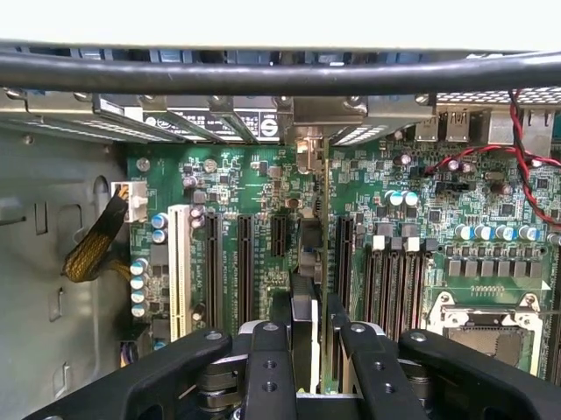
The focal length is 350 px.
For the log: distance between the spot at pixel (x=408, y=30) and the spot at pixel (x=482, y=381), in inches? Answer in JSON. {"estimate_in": 3.2}
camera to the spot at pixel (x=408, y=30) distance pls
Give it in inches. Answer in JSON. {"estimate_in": 2.4}
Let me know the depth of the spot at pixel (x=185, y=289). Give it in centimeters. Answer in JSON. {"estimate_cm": 21.2}
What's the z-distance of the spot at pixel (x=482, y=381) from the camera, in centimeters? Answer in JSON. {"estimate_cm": 8.2}
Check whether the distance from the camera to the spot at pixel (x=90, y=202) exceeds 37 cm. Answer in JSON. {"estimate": false}
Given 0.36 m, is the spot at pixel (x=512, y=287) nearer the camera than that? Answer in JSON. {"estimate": true}
